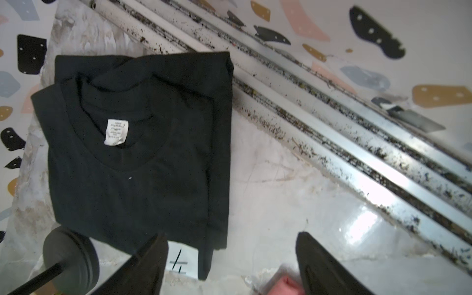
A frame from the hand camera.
Prompt: Need the left-right offset of the black t-shirt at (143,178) wrt the fingertips. Reply in plain English.
Response: Close to 11cm to the left.

Prompt: how far forward along the gripper's axis is the black t-shirt relative to the finger tips
Reply in plain English.
Response: 10cm or so.

